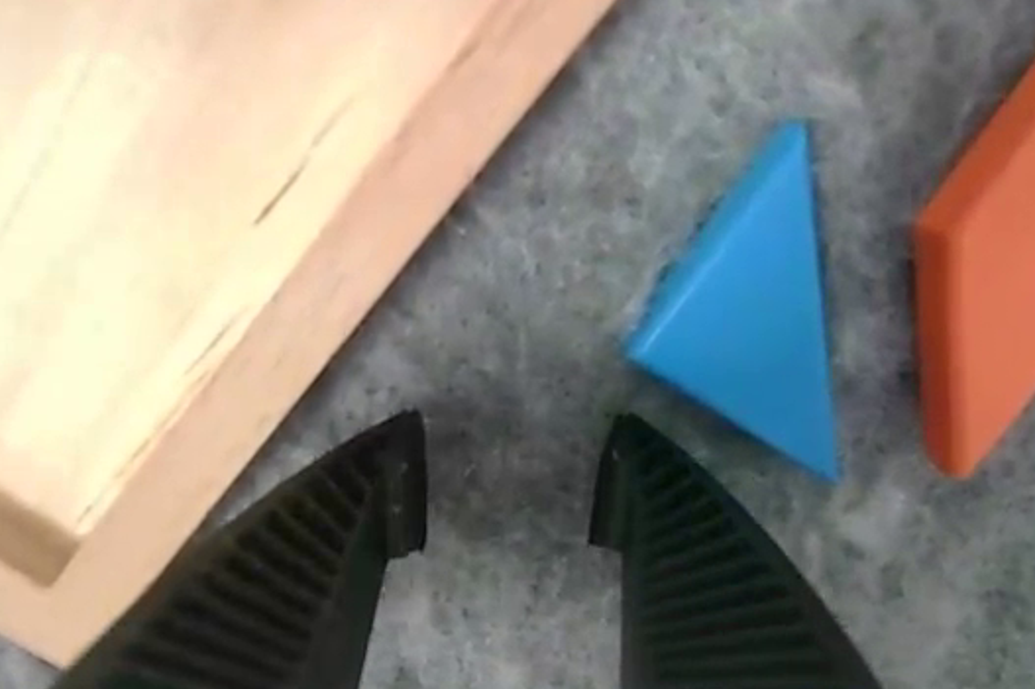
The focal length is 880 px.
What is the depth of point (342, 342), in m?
0.105
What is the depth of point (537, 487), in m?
0.123
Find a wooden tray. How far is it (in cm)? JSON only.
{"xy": [138, 187], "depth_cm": 10.6}
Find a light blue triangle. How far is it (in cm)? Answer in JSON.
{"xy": [731, 332], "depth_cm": 10.9}
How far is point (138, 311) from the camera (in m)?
0.110
